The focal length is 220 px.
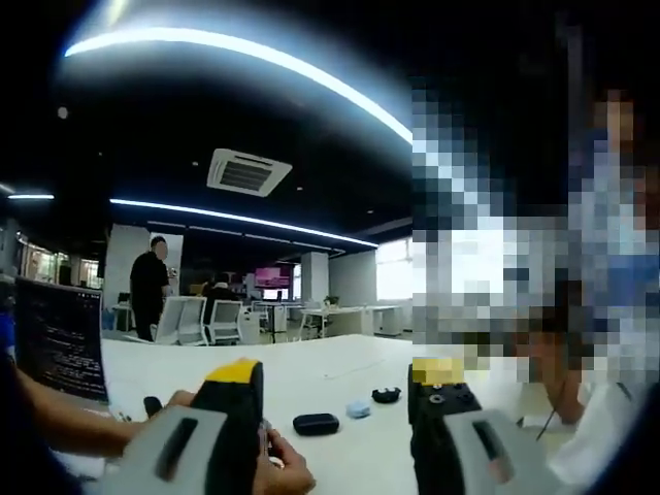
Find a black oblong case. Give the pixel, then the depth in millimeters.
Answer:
[316,423], 342 millimeters

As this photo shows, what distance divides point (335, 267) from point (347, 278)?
59.6 cm

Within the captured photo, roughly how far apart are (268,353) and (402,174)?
2.866 metres

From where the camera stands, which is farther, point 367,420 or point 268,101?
point 268,101

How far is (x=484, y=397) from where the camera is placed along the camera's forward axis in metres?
0.370

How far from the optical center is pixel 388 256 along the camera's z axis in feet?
18.876

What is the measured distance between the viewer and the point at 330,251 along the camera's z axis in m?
6.788

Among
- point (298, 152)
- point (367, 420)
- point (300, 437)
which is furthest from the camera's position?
point (298, 152)

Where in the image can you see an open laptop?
(57,351)

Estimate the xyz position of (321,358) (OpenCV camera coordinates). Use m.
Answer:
(-0.060, 0.437, 0.911)

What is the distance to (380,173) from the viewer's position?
9.319ft

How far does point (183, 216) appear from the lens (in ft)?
12.627

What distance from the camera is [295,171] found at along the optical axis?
2708 millimetres

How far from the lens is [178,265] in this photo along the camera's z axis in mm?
3132

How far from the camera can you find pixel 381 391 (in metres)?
0.482

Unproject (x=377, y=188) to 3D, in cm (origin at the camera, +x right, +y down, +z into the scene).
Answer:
(68.1, -114.6, 325.5)

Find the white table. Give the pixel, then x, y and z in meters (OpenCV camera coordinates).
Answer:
(340, 366), at (0.024, 0.417, 0.792)

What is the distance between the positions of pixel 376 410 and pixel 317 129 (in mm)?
2321

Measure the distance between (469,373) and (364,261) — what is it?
5.686 metres

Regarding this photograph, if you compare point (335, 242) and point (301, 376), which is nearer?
point (301, 376)
